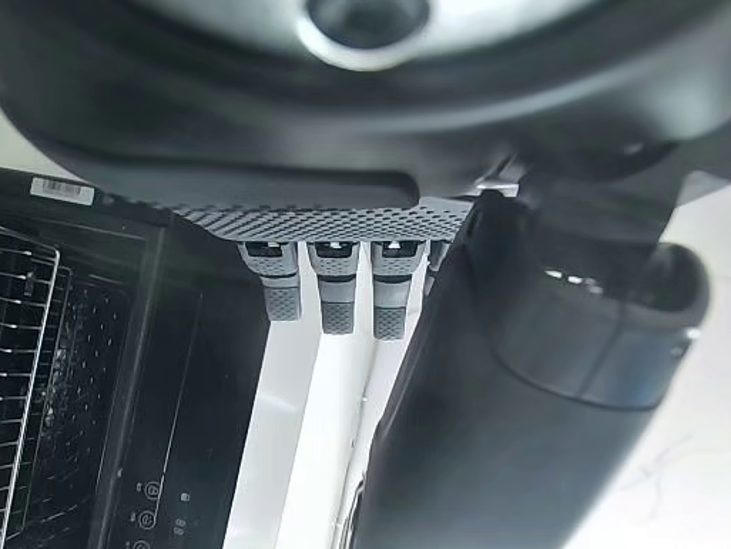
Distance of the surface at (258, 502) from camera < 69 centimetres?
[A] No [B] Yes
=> [B] Yes
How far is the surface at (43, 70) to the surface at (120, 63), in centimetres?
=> 0.9 centimetres
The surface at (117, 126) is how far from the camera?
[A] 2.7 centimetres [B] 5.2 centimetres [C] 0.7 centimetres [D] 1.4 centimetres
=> [B] 5.2 centimetres
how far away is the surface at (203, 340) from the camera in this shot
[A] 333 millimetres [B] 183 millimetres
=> [A] 333 millimetres
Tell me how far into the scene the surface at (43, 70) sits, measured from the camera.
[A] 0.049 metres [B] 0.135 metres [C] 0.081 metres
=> [A] 0.049 metres
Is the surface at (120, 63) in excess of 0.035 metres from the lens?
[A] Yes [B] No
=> [A] Yes
